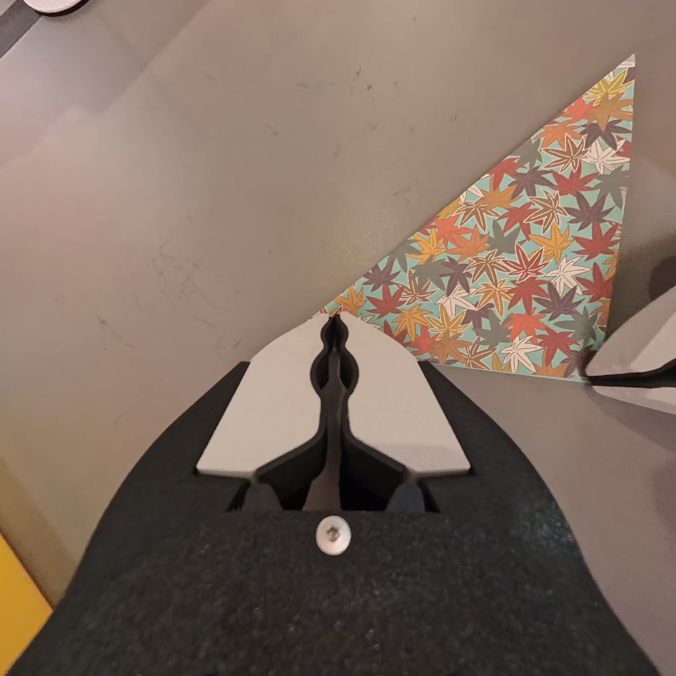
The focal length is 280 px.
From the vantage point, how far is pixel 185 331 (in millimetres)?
155

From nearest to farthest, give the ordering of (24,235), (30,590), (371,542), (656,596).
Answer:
(371,542) < (656,596) < (30,590) < (24,235)

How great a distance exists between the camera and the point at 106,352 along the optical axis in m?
0.159

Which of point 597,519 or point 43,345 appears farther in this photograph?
point 43,345

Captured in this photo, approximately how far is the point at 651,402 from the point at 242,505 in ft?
0.491

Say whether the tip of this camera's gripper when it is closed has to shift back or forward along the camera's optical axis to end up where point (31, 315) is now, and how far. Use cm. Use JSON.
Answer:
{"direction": "forward", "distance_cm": 2.3}

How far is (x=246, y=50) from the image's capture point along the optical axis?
0.165 m

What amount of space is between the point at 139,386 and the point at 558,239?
0.748ft

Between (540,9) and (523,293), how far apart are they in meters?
0.150

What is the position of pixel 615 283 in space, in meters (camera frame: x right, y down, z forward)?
(0.130, -0.025, 0.132)

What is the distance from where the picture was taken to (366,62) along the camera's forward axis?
156 millimetres

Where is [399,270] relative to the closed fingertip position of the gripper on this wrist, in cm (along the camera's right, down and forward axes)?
(3.3, -2.5, 0.2)

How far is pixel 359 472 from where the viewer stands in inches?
2.85

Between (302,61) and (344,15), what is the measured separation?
35mm

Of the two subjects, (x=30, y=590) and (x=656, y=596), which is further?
(x=30, y=590)

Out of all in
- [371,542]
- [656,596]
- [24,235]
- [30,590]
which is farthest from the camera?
[24,235]

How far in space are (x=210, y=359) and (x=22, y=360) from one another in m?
0.115

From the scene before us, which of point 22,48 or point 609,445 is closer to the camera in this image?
point 609,445

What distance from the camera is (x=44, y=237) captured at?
0.170 m

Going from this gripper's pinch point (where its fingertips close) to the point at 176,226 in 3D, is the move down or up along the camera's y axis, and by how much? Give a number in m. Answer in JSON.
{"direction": "up", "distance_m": 0.053}

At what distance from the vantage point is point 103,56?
0.577 feet

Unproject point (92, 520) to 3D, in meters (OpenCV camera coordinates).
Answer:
(-0.131, 0.097, 0.151)

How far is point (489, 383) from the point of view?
13.5 cm

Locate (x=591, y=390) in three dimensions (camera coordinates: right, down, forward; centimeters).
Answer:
(11.6, 2.4, 13.0)

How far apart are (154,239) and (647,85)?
265 millimetres

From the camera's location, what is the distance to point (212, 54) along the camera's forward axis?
168 millimetres

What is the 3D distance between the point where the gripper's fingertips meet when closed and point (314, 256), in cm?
3.6
